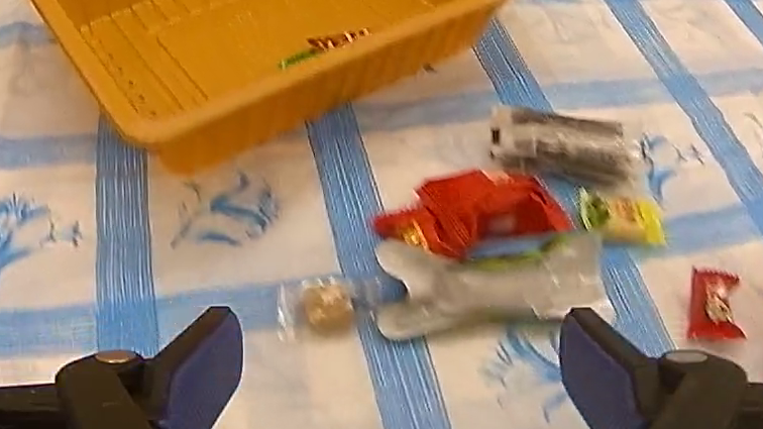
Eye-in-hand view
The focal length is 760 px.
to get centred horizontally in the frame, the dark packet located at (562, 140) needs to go left.
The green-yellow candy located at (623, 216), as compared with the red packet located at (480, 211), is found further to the right in the image.
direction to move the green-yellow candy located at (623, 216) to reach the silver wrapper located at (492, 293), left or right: left
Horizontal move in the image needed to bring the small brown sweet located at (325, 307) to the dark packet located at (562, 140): right.
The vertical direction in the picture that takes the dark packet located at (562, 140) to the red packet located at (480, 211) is down.
